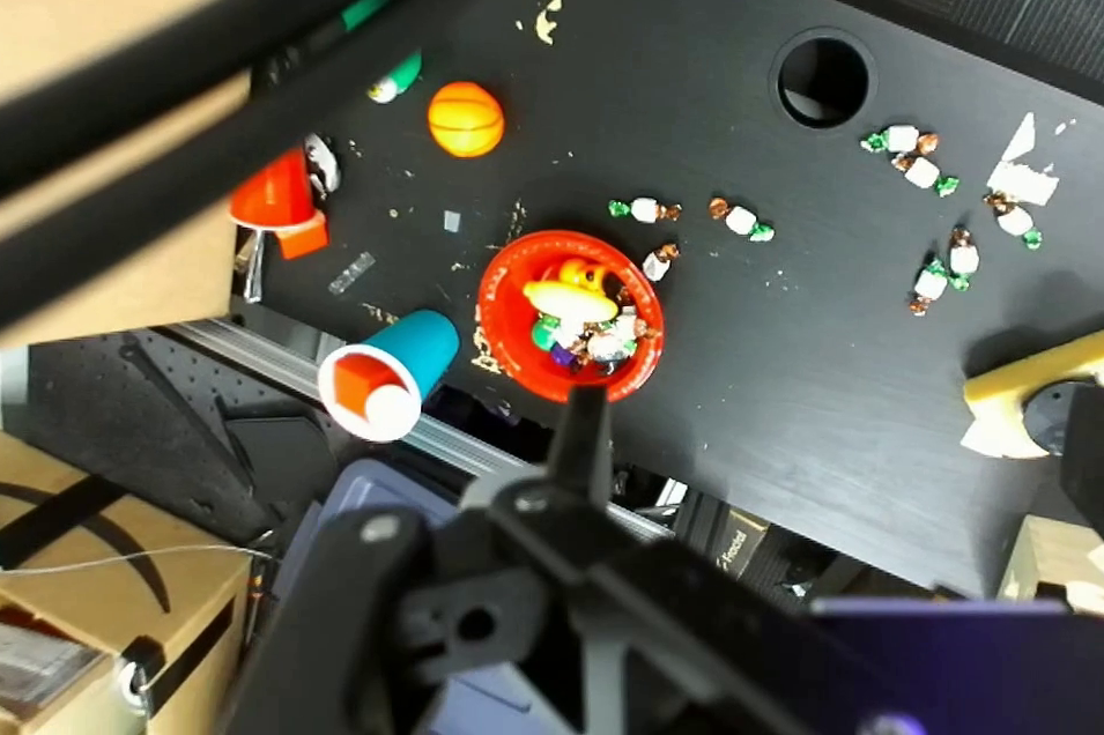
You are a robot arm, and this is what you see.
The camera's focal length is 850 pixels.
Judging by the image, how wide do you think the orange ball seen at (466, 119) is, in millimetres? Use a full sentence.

The orange ball seen at (466, 119) measures 65 mm across.

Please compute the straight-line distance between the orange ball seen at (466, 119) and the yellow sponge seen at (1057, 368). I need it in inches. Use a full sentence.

Going straight from the orange ball seen at (466, 119) to the yellow sponge seen at (1057, 368) covers 21.3 in.

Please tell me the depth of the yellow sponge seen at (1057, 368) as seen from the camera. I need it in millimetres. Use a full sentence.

The estimated depth of the yellow sponge seen at (1057, 368) from the camera is 713 mm.

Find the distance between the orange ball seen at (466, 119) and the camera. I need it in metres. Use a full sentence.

The distance between the lens and the orange ball seen at (466, 119) is 0.722 m.

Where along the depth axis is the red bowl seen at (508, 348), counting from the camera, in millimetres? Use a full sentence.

The red bowl seen at (508, 348) sits 794 mm from the camera.

